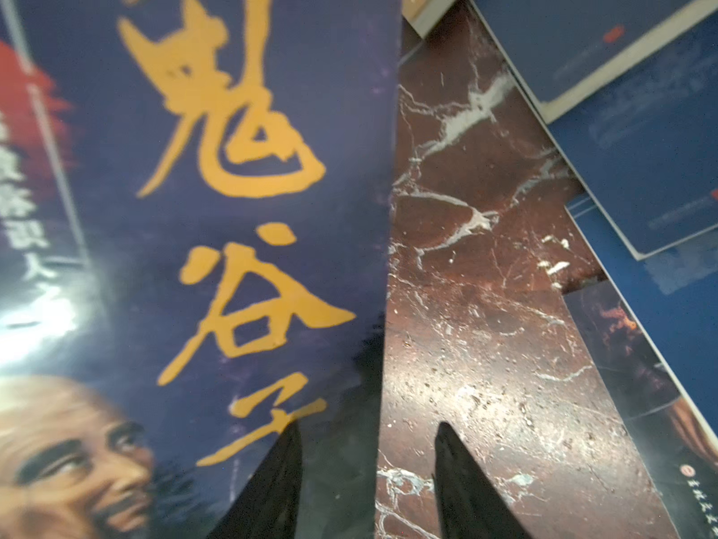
Operator: Would a small move of the gripper to the camera's left take it farther from the labelled book at pixel <568, 43>?
Robot: yes
Operator: To stop the navy book at pixel <682, 144> from being pushed sideways into the labelled book at pixel <568, 43>, which side of the navy book at pixel <682, 144> should a stopper go on, left or right, as the camera sees it?
Robot: left
